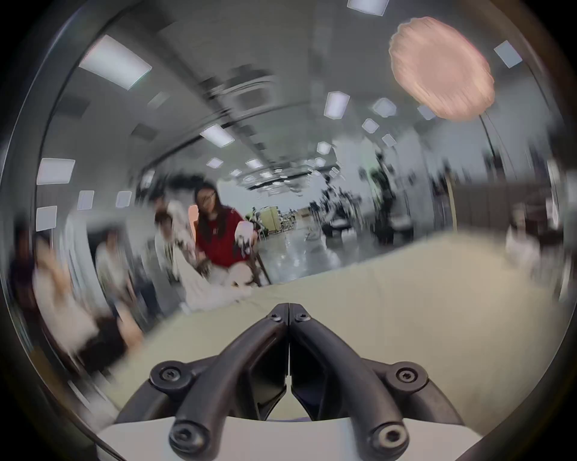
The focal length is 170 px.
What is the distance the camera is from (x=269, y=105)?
3.032 metres

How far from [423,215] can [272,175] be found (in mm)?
5816

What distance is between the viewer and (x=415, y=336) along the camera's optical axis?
0.993 ft

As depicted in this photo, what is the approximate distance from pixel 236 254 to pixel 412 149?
10.164 ft

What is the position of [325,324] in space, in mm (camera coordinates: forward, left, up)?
(498, -121, -310)

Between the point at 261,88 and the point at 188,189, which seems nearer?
the point at 261,88

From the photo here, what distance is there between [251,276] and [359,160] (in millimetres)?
5891

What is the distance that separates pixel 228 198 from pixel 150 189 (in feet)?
11.156

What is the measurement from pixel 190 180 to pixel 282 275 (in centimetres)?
571.0

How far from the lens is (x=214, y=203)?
1218 millimetres

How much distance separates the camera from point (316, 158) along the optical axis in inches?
257.67

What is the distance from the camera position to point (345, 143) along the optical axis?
17.861 ft

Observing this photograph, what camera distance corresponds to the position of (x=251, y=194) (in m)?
7.025

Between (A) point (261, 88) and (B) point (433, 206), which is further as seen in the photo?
(A) point (261, 88)

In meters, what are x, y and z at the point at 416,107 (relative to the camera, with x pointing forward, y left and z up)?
(3.644, -4.301, 4.195)

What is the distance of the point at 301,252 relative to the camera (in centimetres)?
366.9

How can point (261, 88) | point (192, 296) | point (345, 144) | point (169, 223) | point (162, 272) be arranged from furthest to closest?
1. point (345, 144)
2. point (261, 88)
3. point (162, 272)
4. point (169, 223)
5. point (192, 296)

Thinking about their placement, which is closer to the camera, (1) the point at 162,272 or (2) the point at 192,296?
(2) the point at 192,296

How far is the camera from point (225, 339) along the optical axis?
0.531 m

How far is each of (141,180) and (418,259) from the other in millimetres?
7769

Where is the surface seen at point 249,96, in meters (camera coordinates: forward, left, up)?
(2.536, 0.746, 2.582)

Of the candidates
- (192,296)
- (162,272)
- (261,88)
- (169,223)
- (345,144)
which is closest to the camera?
(192,296)

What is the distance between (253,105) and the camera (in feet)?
9.485
